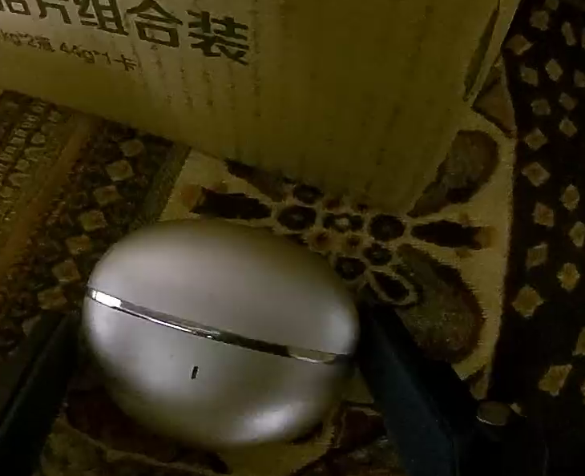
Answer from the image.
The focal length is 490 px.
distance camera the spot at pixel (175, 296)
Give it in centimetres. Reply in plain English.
The spot at pixel (175, 296) is at a depth of 9.7 centimeters.
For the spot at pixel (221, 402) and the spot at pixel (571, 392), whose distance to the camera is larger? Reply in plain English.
Out of the spot at pixel (221, 402) and the spot at pixel (571, 392), the one further from the camera is the spot at pixel (571, 392).
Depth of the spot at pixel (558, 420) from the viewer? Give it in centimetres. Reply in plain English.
From the look of it, the spot at pixel (558, 420) is 11.7 centimeters from the camera.
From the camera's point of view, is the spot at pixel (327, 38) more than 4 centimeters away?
yes
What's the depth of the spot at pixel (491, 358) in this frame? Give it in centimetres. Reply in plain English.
The estimated depth of the spot at pixel (491, 358) from the camera is 12.4 centimeters.
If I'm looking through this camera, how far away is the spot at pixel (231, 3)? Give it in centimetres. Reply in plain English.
The z-distance from the camera to the spot at pixel (231, 3) is 8.4 centimeters.
